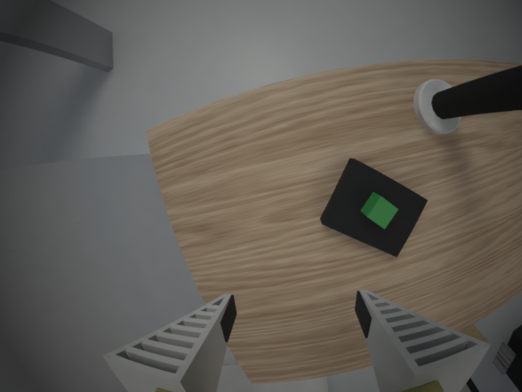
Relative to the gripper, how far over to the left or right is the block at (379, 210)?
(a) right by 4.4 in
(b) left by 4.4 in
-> a
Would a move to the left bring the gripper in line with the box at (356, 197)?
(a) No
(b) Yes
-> a
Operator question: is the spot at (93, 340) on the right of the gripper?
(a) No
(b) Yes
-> a
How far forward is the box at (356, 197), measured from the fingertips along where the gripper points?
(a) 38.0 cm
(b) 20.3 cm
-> b
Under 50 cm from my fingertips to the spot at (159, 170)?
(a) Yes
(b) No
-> a
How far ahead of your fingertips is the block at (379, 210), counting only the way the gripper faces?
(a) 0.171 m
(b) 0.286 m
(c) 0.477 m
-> a
